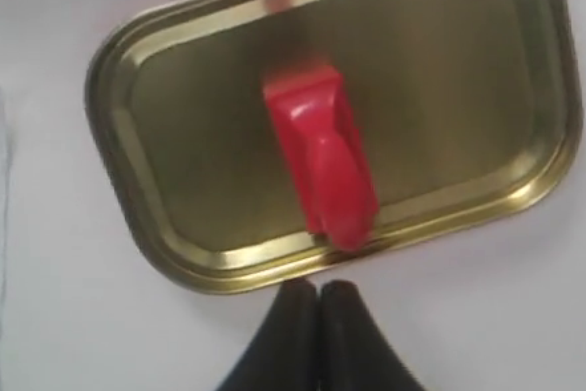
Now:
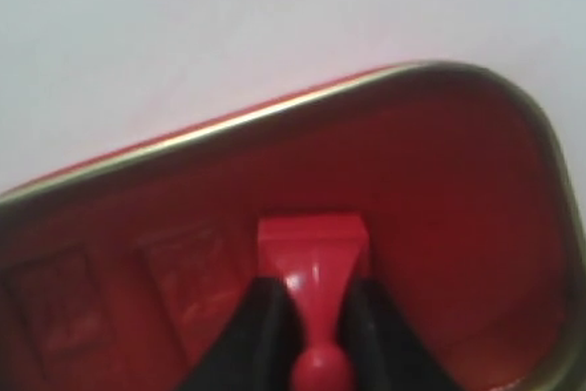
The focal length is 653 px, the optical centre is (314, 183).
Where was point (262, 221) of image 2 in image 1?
moved
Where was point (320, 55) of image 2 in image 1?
out of view
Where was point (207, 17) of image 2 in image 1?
out of view
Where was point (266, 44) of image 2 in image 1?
out of view
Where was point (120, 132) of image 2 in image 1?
out of view
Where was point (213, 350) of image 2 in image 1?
on the gripper
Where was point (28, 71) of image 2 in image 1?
out of view
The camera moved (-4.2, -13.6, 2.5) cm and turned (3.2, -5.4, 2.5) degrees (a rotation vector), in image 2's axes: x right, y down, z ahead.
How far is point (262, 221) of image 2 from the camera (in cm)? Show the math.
Same point in image 1: it moved, so can't triangulate
Estimated depth ≈ 12.4 cm
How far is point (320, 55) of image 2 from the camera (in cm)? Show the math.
Same point in image 1: out of view, so can't triangulate
Estimated depth ≈ 13.9 cm
